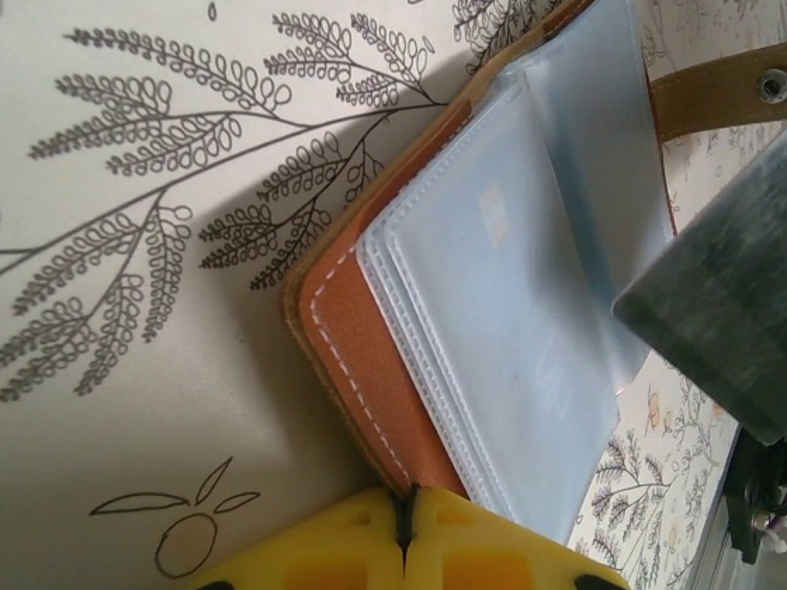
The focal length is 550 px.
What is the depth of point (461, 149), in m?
0.09
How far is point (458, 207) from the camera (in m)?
0.09
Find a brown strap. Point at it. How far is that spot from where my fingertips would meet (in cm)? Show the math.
Where the fingertips would meet: at (401, 517), depth ≈ 9.4 cm
Brown strap: at (713, 94), depth ≈ 16.0 cm
Ahead = object depth - fingertip depth = 16.0 - 9.4 = 6.6 cm
Right of the fingertips ≈ 9.3 cm
Down from the fingertips ≈ -10.0 cm
Straight-line distance = sqrt(ahead^2 + right^2 + down^2) = sqrt(6.6^2 + 9.3^2 + (-10.0)^2) = 15.2 cm
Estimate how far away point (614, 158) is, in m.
0.14
